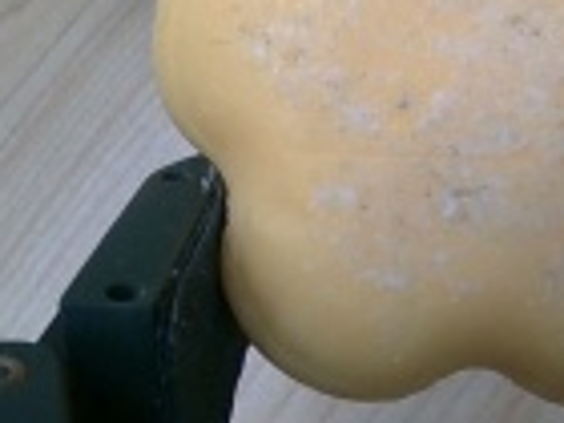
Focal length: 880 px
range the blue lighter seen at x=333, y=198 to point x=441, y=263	Can't see any blue lighter.
pixel of the orange flower-shaped soap	x=497, y=74
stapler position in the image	No stapler in this image.
Euclidean point x=58, y=267–point x=167, y=231	135 mm.
